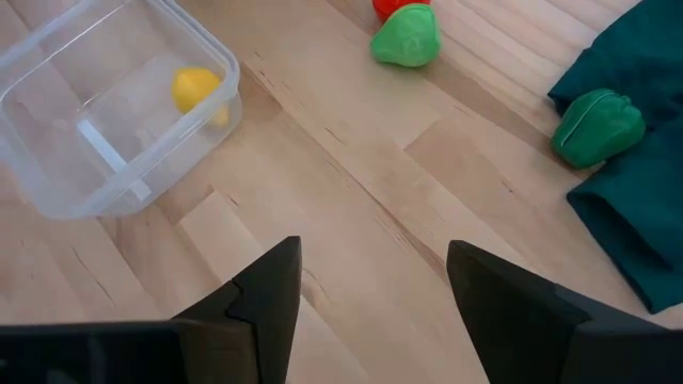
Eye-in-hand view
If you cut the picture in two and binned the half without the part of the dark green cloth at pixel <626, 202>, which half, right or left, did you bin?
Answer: Left.
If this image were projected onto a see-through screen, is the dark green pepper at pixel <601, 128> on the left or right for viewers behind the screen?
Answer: Left.
